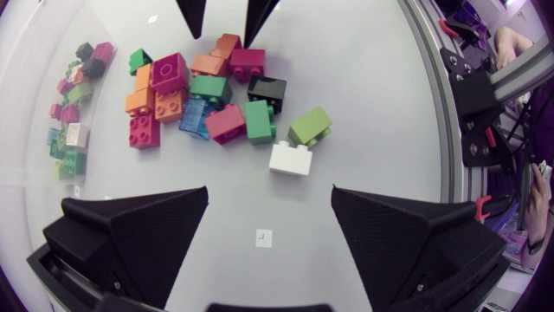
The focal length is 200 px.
> How far away does the white brick near <290, 159> sit from the point where this was shot? (in mm) Roughly is fine.
153 mm.
> How far away does the small white sticker near <263, 237> sit from the point where this was shot? (in mm) Roughly is fine.
170 mm.
> How far away does the lime green brick near <309, 127> sit from the point where this was shot? (in mm) Roughly is fine.
157 mm.
> How far away does the surface at <228, 94> sit from the point where this was shot? (in mm) Roughly is fine.
183 mm.
> How far away does the surface at <406, 47> sit from the point where this was shot? (in mm) Roughly is fine.
210 mm.
> How far away does the surface at <416, 122> sit from the point where this was shot? (in mm) Roughly is fine.
188 mm.
> Which is farther away in this picture, the surface at <286, 136> or the surface at <291, 172>?
The surface at <286, 136>.
> For this image, determine the depth of the surface at <287, 277>. (in mm) Roughly is fine.
161 mm.
